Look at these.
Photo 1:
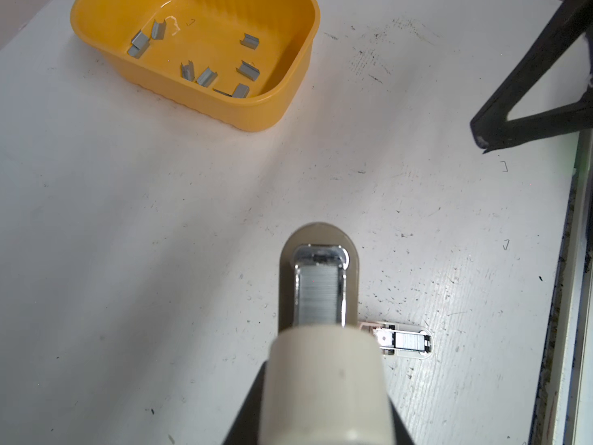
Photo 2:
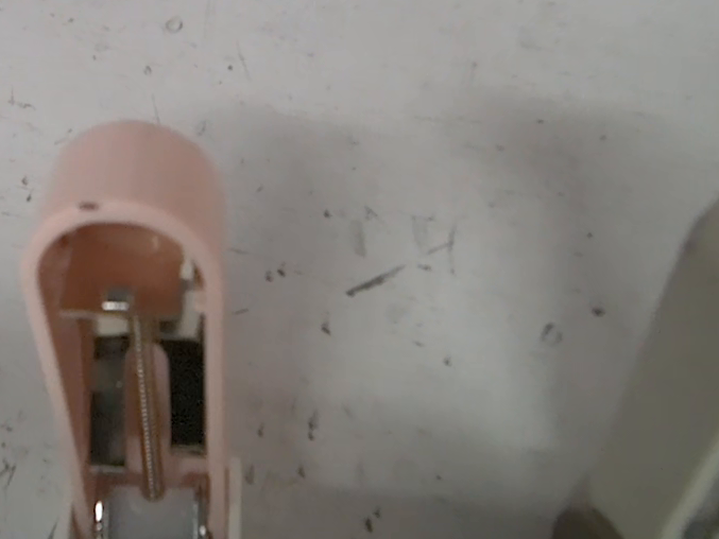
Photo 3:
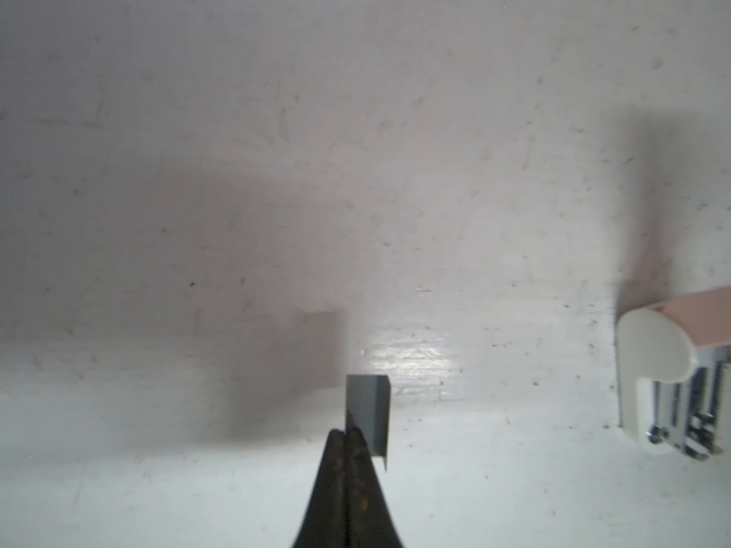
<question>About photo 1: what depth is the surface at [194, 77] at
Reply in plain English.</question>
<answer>It's about 346 millimeters away.</answer>
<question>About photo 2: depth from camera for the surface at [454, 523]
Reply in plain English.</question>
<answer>Close to 135 millimeters.</answer>
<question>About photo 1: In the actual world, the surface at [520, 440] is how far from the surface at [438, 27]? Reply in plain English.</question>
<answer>approx 455 millimeters</answer>
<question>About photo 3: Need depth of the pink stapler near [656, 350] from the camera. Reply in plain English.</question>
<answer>Estimated at 121 millimeters.</answer>
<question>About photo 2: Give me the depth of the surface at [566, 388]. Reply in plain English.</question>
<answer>Somewhere near 144 millimeters.</answer>
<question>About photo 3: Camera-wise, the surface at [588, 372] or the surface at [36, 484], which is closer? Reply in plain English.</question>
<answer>It looks like the surface at [36, 484] is nearer.</answer>
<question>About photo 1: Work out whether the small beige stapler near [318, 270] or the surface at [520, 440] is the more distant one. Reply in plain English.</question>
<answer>The farther one is the surface at [520, 440].</answer>
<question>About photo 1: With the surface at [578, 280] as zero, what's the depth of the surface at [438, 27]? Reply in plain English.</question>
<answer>It's 98 millimeters deeper.</answer>
